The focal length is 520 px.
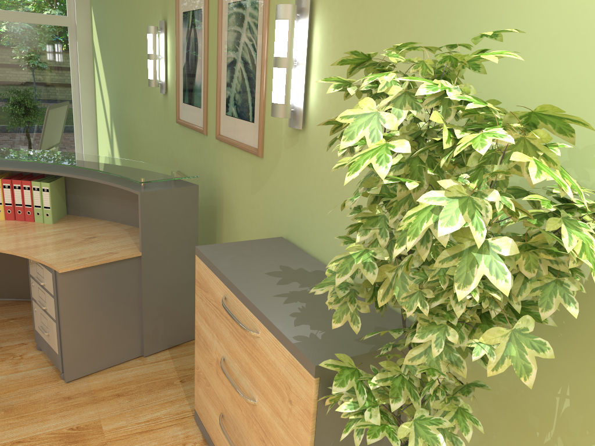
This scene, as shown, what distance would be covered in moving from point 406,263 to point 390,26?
43.6 inches

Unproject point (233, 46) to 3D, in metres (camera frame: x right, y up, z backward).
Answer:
(-0.38, 1.05, -3.05)

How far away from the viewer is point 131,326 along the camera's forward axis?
315 centimetres

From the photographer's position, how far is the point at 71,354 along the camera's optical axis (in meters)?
2.92

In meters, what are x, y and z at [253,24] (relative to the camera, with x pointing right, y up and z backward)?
(-0.24, 1.08, -2.79)

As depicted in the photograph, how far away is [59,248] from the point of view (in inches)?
119

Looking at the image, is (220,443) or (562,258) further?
(220,443)

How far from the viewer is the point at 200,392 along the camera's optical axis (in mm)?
2574

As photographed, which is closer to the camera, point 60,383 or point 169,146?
point 60,383

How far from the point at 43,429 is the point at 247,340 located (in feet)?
4.51

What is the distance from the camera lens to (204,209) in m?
3.77

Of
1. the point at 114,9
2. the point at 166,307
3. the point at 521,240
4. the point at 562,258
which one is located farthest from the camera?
the point at 114,9

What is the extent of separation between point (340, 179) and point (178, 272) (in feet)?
4.99

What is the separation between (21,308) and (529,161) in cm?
384

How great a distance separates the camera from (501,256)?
3.36 feet

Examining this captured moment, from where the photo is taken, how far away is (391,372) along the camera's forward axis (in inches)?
50.1

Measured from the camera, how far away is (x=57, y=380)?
9.78 ft

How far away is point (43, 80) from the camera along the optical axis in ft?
25.0

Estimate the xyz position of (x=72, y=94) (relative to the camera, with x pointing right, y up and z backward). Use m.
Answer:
(-3.43, 1.95, -7.85)

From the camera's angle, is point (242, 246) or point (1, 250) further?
point (1, 250)

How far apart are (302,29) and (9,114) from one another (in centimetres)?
620

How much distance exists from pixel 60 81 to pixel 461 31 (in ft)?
24.8

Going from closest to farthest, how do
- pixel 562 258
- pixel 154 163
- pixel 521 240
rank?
pixel 562 258
pixel 521 240
pixel 154 163
